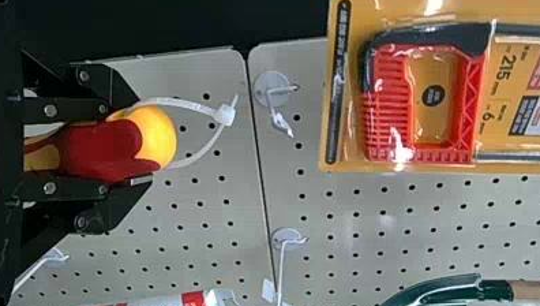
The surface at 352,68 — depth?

7.3 inches

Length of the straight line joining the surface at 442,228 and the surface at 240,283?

9.8 inches

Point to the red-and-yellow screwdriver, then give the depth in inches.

105,149, 4.5 inches

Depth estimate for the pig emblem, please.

not in view

